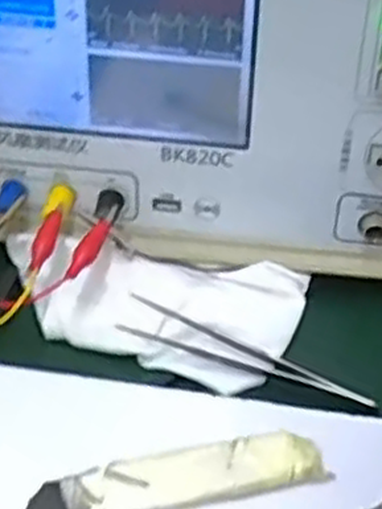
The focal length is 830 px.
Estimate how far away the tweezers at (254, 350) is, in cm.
37.8
